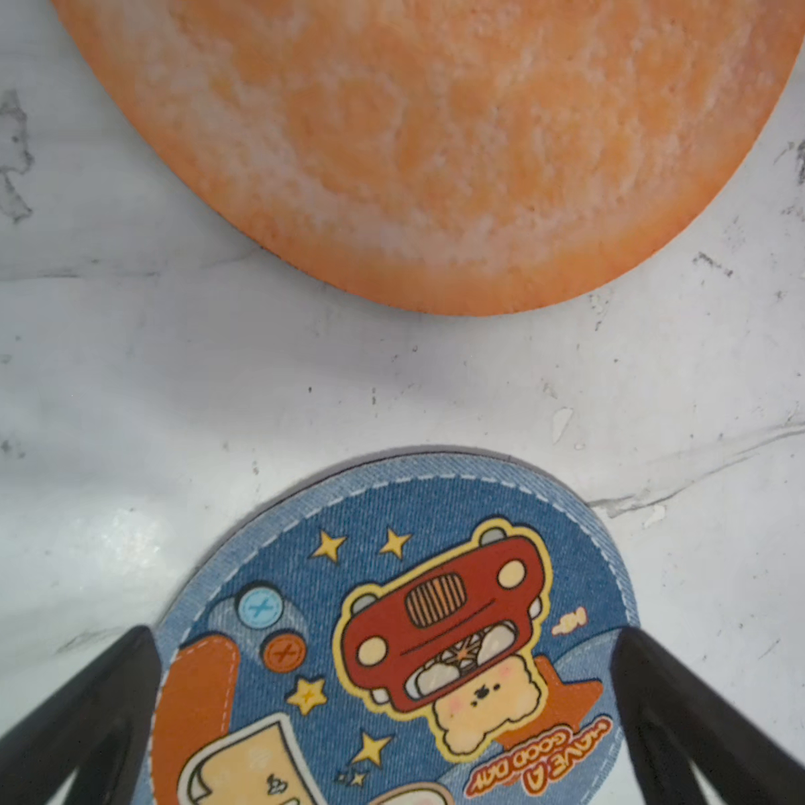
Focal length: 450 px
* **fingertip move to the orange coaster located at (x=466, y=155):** Right by 0.7 in, up by 3.4 in, forward by 2.8 in
